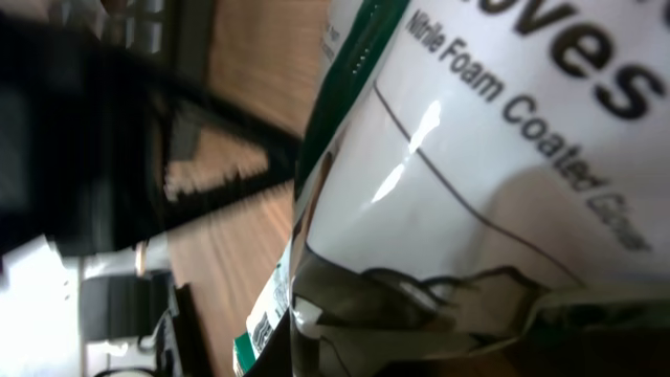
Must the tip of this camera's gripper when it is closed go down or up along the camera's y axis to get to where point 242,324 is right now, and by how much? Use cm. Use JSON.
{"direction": "down", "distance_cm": 6.8}

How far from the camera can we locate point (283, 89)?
200 mm

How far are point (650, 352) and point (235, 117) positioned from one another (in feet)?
0.417

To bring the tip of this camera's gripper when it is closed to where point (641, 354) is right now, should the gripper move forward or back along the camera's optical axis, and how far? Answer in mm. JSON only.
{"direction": "back", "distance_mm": 27}

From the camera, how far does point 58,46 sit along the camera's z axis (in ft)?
0.303

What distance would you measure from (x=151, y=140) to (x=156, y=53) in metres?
0.265

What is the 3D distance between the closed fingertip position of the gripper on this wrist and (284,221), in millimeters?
108

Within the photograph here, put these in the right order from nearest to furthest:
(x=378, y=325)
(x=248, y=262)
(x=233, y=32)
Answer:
(x=378, y=325), (x=248, y=262), (x=233, y=32)

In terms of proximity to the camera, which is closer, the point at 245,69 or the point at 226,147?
the point at 245,69

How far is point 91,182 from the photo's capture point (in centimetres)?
10.2

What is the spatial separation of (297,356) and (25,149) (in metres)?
0.092

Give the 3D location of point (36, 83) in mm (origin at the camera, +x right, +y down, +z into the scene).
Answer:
(-79, -28, 90)

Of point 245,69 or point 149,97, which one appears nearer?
point 149,97

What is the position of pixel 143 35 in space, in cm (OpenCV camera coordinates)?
(-17.3, -14.1, 31.1)

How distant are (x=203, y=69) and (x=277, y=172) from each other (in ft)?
0.883

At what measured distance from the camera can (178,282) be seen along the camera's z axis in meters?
0.467

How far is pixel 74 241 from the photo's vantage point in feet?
0.339

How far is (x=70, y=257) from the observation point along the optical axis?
104 mm

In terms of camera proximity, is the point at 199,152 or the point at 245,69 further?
the point at 199,152

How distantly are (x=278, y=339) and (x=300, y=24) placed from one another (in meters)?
0.166

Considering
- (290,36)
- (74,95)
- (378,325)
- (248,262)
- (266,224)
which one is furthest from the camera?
(248,262)

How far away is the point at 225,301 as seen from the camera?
0.291m

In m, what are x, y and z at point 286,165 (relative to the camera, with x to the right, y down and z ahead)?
(-0.018, -0.009, 0.138)

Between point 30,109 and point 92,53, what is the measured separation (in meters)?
0.022

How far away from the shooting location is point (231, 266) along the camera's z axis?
0.278m

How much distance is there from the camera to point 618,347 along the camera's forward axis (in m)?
0.070

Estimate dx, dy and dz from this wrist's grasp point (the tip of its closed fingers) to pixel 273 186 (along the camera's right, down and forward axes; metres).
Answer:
(-0.023, -0.035, 0.044)
